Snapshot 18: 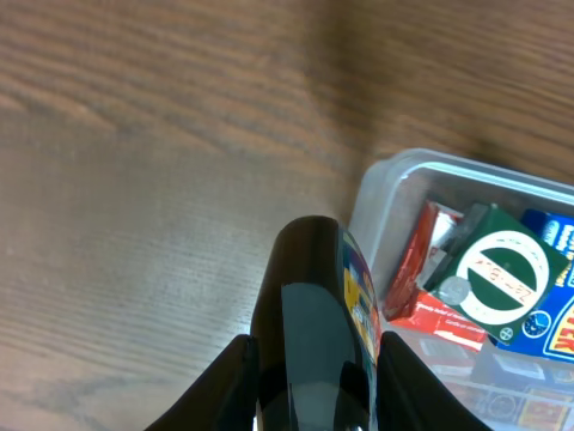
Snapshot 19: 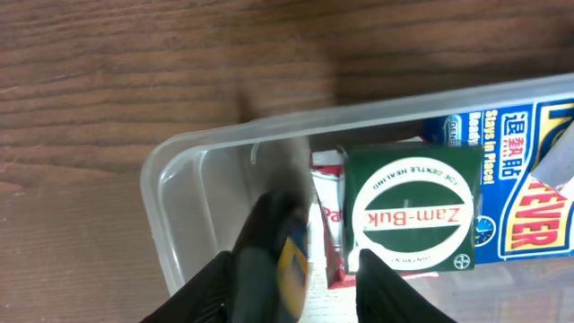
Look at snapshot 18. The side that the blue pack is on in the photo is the right.
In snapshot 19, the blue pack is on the right.
